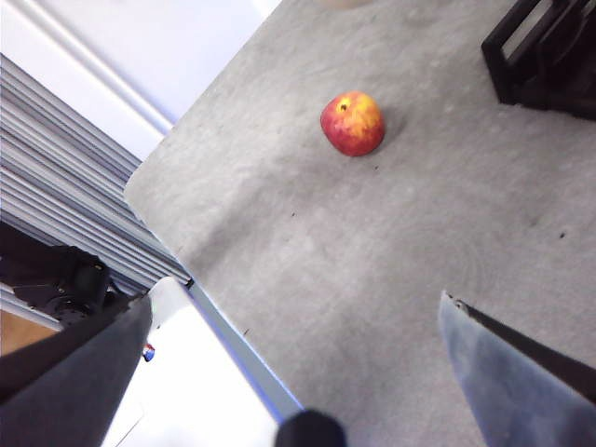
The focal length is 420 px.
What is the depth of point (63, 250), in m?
0.458
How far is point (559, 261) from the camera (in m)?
0.334
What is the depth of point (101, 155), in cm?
143.7
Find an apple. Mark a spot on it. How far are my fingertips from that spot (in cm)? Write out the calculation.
Where the fingertips would meet: at (305, 303), depth ~ 13.4 cm
Apple: at (352, 123), depth ~ 47.9 cm
Forward = object depth - fingertip depth = 47.9 - 13.4 = 34.5 cm
Right of the fingertips ~ 5.4 cm
Down from the fingertips ~ -13.9 cm
Straight-line distance = sqrt(forward**2 + right**2 + down**2) = sqrt(34.5**2 + 5.4**2 + (-13.9)**2) = 37.6 cm
